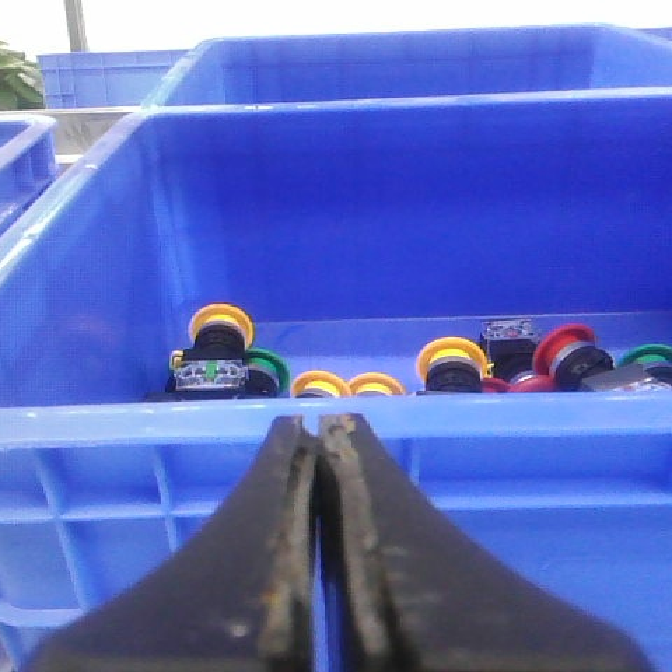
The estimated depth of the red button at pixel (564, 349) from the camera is 0.379 meters.
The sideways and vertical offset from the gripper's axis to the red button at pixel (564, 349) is 0.141 meters to the right and 0.082 meters down.
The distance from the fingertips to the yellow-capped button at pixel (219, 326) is 0.283 meters.
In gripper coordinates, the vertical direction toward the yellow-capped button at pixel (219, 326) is down.
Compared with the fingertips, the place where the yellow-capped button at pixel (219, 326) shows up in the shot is higher.
